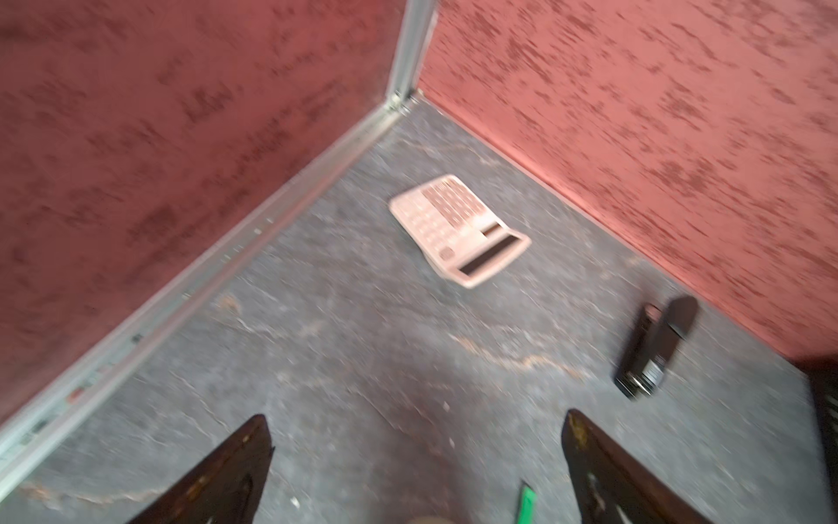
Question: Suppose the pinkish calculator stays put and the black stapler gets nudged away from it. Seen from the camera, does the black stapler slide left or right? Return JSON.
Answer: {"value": "right"}

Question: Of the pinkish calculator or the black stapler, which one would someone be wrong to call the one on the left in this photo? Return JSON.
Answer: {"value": "the black stapler"}

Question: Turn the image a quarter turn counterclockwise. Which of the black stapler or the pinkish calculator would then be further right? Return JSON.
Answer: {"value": "the black stapler"}

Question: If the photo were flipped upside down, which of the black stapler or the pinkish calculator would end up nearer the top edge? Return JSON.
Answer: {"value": "the black stapler"}

